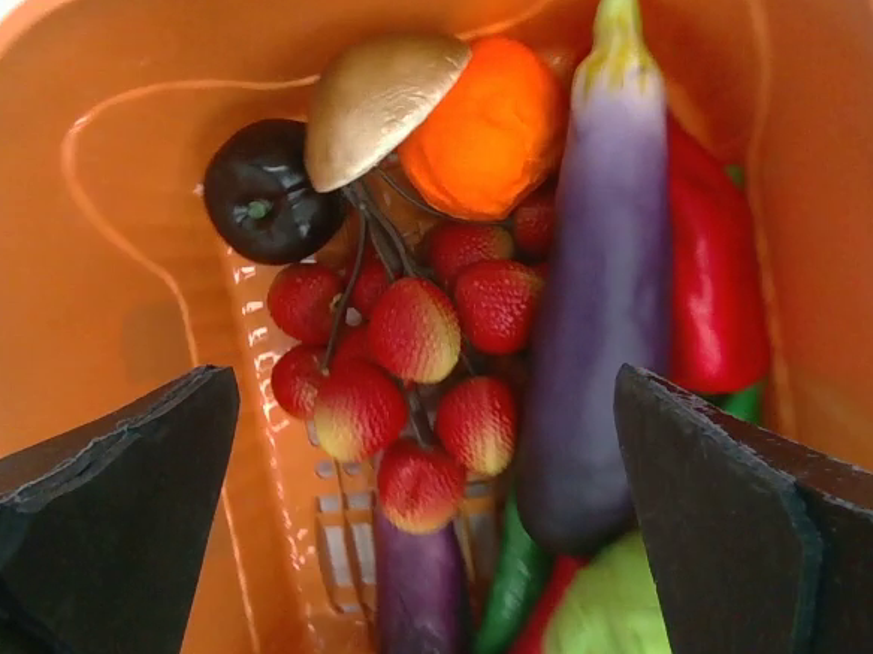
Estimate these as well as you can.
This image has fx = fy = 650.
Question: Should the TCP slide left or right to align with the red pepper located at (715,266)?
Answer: right

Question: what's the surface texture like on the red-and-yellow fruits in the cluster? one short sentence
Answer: Their skin is covered in small bumps.

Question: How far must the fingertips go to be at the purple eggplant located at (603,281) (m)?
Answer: 0.09 meters

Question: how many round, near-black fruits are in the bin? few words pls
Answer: just one

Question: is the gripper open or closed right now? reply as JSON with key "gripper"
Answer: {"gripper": "open"}

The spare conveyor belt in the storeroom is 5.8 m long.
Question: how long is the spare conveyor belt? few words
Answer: 5.8 m

